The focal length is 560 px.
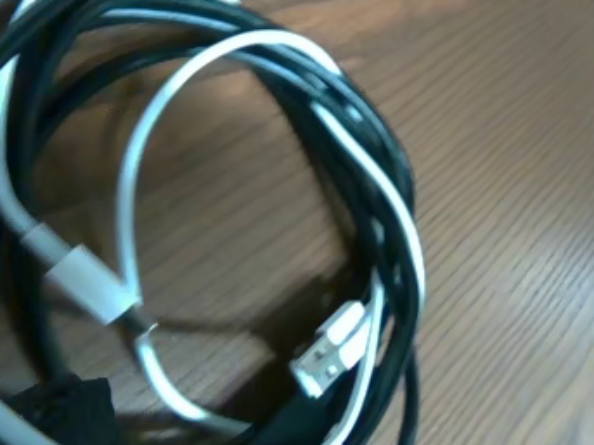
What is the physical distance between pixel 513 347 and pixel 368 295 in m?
0.087

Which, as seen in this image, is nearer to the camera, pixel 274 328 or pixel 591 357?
pixel 274 328

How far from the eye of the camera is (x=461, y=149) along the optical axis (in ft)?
0.714

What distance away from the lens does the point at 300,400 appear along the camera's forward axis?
5.90 inches

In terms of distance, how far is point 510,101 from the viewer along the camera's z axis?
0.789 feet

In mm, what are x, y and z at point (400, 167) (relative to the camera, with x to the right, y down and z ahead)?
(34, -18, 180)

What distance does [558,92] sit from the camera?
0.872ft

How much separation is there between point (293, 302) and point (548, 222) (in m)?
0.142

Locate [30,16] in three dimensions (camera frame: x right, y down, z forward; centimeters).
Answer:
(-5.6, -4.4, 12.6)

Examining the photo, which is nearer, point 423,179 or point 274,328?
point 274,328

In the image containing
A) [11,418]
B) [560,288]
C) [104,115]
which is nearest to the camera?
[11,418]

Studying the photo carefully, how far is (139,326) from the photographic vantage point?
13.9 centimetres

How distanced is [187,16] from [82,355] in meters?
0.087

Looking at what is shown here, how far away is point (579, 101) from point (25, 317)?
0.873ft

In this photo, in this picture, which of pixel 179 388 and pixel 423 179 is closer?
pixel 179 388

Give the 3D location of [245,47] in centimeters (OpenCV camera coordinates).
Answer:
(-1.4, -4.8, 15.5)

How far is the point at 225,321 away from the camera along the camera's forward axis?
0.154 meters

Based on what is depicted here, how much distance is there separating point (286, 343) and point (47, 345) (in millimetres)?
62

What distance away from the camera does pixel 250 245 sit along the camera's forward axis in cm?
16.1

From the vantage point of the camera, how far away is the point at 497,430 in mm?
209

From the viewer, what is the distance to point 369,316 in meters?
0.160

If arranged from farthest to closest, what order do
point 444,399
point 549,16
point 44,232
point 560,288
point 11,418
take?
point 549,16 > point 560,288 > point 444,399 > point 44,232 > point 11,418

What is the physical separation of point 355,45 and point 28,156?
0.369ft
